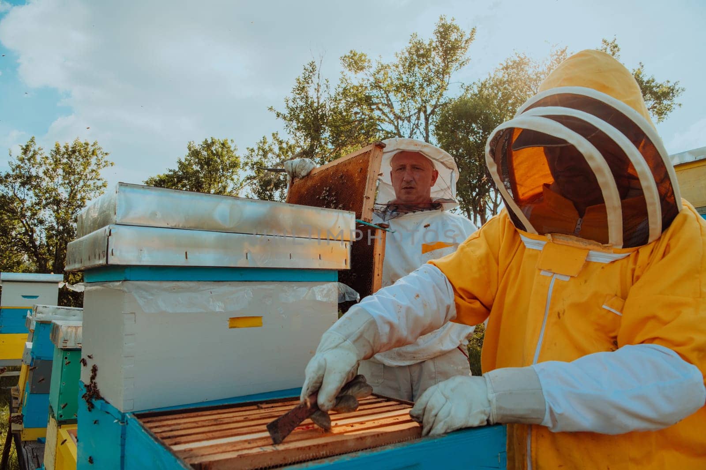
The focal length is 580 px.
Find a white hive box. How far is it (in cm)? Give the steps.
Position in the image: (203, 293)
Edge pixels: (84, 312), (347, 268)
Apparent size = √((347 − 84)² + (312 − 268)²) = 267 px
Physical size ≈ 53.9 cm
Depth = focal length × physical size ÷ apparent size = 580 × 53.9 ÷ 267 = 117.1 cm
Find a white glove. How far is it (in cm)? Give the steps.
Position in the image: (482, 400)
Edge pixels: (409, 413), (541, 391)
Apparent size = √((541 − 409)² + (413 − 391)²) = 134 px
Physical size ≈ 21.9 cm
Depth = focal length × physical size ÷ apparent size = 580 × 21.9 ÷ 134 = 94.8 cm
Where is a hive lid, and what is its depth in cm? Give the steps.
Position in the image: (201, 251)
Edge pixels: (68, 246), (349, 252)
Apparent size = √((349 − 68)² + (252 − 246)²) = 281 px
Physical size ≈ 56.3 cm
Depth = focal length × physical size ÷ apparent size = 580 × 56.3 ÷ 281 = 116.2 cm
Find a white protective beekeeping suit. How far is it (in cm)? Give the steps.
Position in the image: (410, 256)
Edge pixels: (414, 398), (423, 142)
Apparent size = √((423 − 414)² + (398 − 142)²) = 256 px
Physical size ≈ 86.6 cm
Depth = focal length × physical size ÷ apparent size = 580 × 86.6 ÷ 256 = 196.2 cm
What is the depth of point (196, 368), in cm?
114.7
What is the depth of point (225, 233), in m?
1.169
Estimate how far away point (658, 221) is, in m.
1.004
